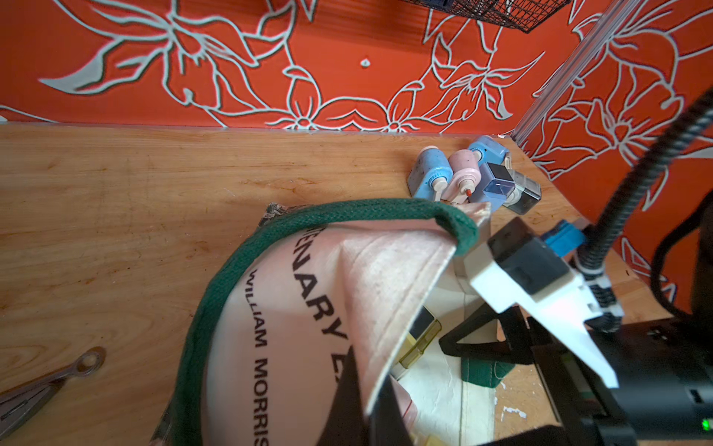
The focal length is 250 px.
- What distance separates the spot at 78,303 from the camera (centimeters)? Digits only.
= 26.9
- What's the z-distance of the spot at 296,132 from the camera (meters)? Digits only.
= 0.537
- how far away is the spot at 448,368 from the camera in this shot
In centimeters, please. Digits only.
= 32.1
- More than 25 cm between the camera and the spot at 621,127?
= yes
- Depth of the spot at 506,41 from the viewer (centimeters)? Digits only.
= 55.8
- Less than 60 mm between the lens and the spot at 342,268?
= no
